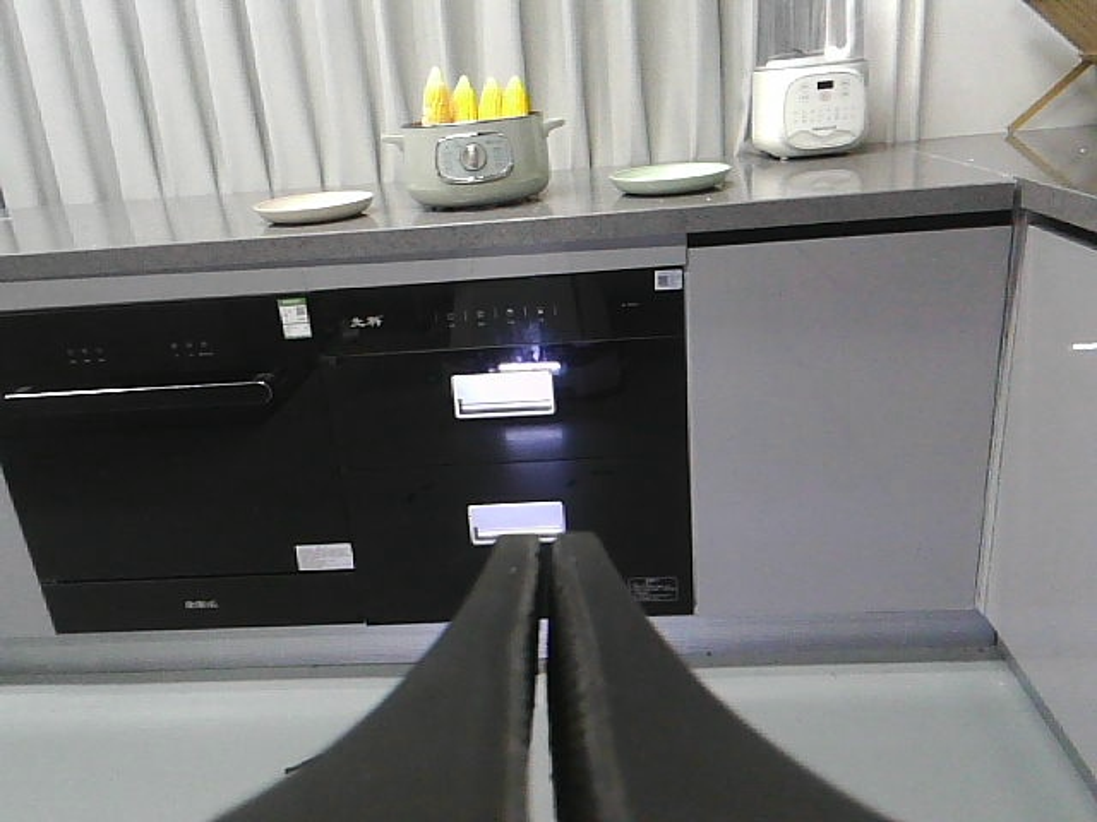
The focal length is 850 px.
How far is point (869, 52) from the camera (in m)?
1.71
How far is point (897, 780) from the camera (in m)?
1.24
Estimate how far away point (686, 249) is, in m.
1.27
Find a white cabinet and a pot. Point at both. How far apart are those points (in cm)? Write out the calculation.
White cabinet: at (1044, 464), depth ≈ 117.6 cm
Pot: at (468, 163), depth ≈ 132.2 cm
Difference in the image plane ≈ 92.1 cm
Depth difference = 132.2 - 117.6 = 14.6 cm
Total distance = √(difference in the image plane² + depth difference²) = √(92.1² + 14.6²) = 93.3 cm
